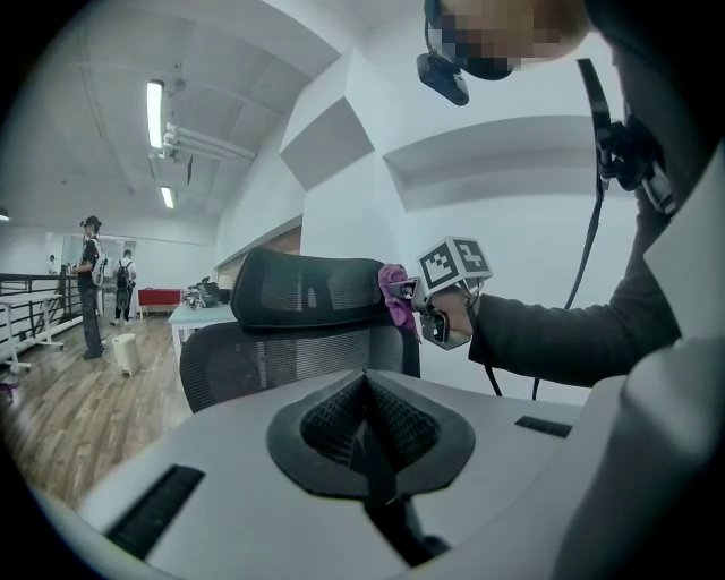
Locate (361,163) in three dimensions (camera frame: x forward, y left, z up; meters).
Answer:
(0.505, 0.005, 0.422)

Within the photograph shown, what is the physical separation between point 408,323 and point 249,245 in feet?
5.709

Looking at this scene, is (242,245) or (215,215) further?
(215,215)

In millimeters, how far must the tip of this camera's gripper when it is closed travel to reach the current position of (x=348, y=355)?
314

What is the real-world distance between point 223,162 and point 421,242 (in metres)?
3.447

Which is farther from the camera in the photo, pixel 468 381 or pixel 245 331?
pixel 468 381

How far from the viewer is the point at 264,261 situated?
10.60 inches

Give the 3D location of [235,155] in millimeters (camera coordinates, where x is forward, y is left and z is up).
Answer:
(1640, 1734, 1795)

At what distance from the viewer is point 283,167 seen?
1084 millimetres

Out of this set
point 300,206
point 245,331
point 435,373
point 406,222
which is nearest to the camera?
point 245,331

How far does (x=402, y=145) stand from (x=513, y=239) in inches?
17.25

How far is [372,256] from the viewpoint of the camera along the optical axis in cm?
47.2

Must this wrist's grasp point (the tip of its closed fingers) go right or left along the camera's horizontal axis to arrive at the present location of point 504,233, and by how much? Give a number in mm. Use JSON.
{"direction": "right", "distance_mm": 408}

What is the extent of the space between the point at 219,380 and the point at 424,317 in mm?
354

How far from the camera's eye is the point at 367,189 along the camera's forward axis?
0.486m

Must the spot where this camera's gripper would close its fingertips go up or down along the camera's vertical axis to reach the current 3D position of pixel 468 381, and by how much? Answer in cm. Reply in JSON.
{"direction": "down", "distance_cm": 24.4}

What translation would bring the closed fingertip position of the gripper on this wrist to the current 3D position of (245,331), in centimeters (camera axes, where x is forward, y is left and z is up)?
(13.9, 20.5, -1.9)

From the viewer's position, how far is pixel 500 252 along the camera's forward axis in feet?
1.375

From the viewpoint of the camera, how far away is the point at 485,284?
0.447 meters

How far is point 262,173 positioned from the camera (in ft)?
4.661

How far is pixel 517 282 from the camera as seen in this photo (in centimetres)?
38.9

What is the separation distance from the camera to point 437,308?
0.848 ft

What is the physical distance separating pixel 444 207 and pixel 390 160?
24.9 cm

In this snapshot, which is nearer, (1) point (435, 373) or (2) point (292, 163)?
(1) point (435, 373)

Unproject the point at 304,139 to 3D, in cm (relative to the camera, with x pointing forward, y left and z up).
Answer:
(51.4, 22.6, 56.9)

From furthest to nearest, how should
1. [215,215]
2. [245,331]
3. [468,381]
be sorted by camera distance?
[215,215] > [468,381] > [245,331]

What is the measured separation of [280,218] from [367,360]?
3.373 ft
